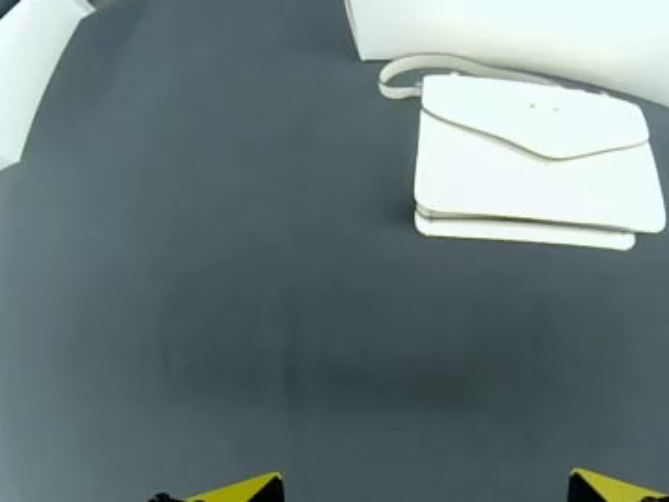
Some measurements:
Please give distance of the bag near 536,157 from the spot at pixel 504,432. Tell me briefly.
Approximately 223 mm.
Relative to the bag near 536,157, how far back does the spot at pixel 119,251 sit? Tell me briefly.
by 141 mm
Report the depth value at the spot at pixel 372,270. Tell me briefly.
About 327 mm from the camera.
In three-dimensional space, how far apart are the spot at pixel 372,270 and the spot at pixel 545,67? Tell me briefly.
268 mm
